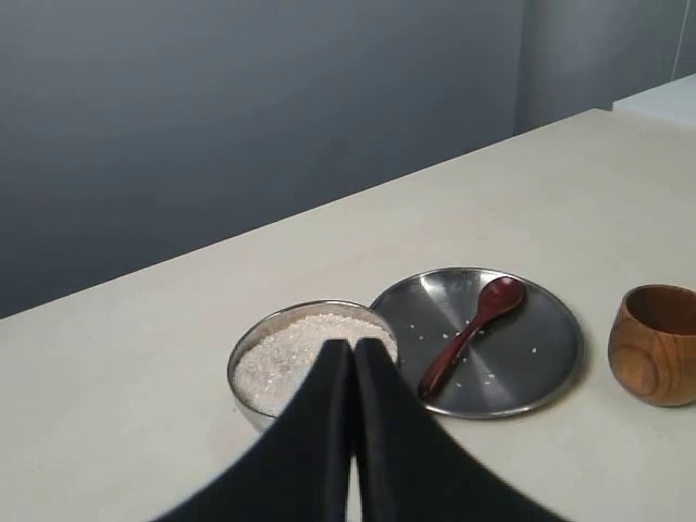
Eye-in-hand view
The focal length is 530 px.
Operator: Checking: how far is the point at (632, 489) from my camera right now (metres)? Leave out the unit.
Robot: 0.367
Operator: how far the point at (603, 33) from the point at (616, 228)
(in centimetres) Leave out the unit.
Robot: 68.9
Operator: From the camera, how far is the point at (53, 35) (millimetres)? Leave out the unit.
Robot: 803
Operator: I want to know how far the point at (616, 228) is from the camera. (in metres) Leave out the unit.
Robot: 0.666
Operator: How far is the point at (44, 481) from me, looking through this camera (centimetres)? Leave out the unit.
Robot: 43.2
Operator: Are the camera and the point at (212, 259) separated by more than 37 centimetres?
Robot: Yes.
